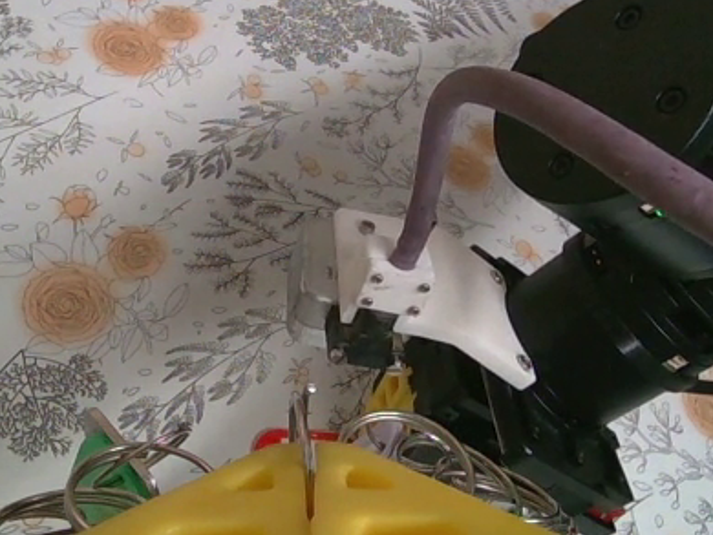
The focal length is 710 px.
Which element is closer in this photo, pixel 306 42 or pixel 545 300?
pixel 545 300

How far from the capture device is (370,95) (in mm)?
466

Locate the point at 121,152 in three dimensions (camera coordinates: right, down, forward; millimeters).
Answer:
(-124, -61, 364)

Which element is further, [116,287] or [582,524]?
[116,287]

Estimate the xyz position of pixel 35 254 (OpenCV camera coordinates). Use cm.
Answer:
(-14.8, -0.6, 31.6)

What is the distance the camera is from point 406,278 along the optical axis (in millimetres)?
211

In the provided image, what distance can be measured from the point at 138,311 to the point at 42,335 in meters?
0.043

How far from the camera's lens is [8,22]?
1.245 ft

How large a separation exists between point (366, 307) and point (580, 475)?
0.293ft

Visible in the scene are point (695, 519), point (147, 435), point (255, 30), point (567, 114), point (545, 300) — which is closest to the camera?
point (567, 114)

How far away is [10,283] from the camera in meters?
0.305

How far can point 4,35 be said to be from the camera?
37.4cm

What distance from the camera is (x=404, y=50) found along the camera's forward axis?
1.664ft

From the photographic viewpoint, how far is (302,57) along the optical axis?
46.1cm

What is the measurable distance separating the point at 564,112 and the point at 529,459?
131mm

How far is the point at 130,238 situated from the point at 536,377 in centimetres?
20.1

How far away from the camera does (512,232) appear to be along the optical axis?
0.450 m

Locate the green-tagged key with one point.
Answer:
[110,470]
